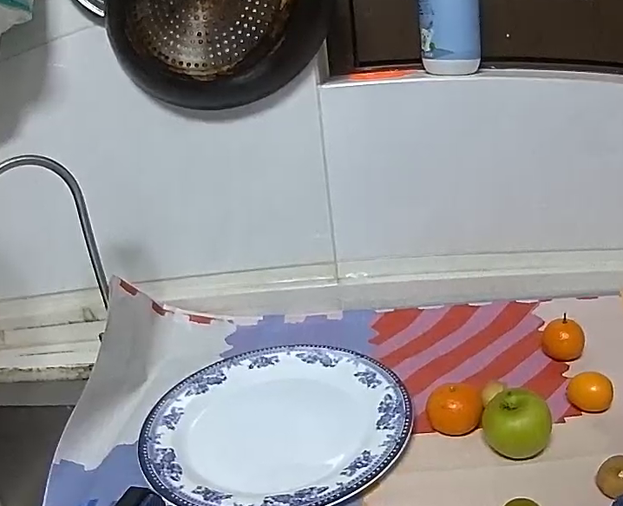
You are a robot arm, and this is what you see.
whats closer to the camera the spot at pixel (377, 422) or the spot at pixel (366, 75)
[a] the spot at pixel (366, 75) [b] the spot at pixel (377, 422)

[b] the spot at pixel (377, 422)

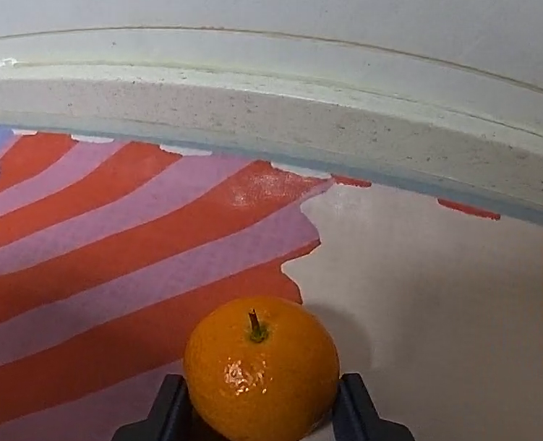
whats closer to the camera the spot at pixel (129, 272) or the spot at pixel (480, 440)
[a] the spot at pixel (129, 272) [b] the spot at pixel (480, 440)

[b] the spot at pixel (480, 440)

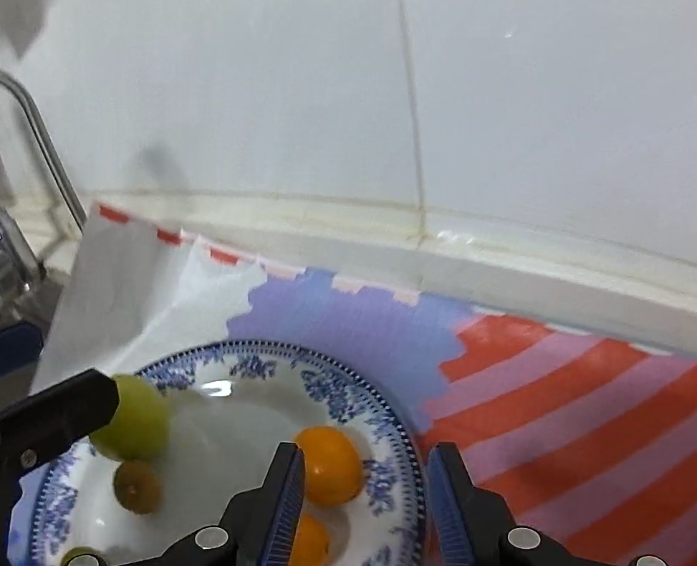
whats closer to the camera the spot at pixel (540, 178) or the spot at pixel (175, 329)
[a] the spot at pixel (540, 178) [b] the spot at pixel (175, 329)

[a] the spot at pixel (540, 178)

